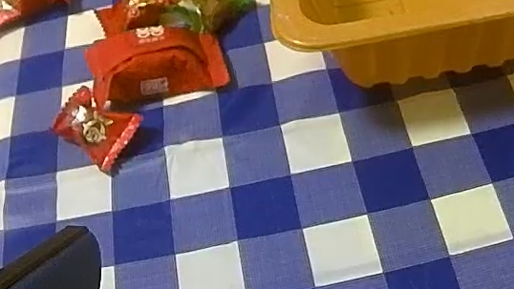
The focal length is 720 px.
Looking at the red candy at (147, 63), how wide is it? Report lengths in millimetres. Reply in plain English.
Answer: To grasp the red candy at (147, 63), the gripper must open about 36mm.
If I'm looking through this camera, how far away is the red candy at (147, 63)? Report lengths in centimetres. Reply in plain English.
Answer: From the lens, the red candy at (147, 63) is about 34.2cm away.
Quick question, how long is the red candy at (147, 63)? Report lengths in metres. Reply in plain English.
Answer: Taking its longest dimension, the red candy at (147, 63) measures about 0.067m.
